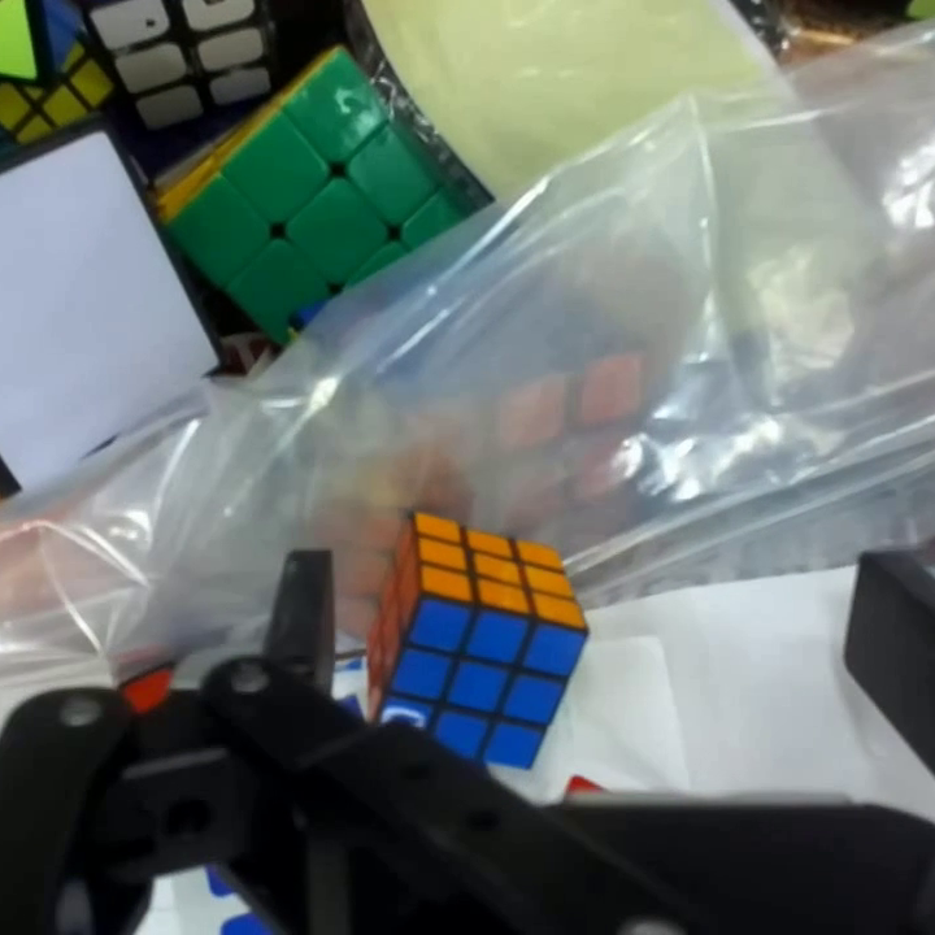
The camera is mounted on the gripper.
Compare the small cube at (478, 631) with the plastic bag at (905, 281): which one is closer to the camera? The small cube, I think.
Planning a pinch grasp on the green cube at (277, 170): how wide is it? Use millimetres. Best guess: 18 mm.
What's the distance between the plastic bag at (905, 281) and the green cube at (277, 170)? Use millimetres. They're about 129 mm apart.
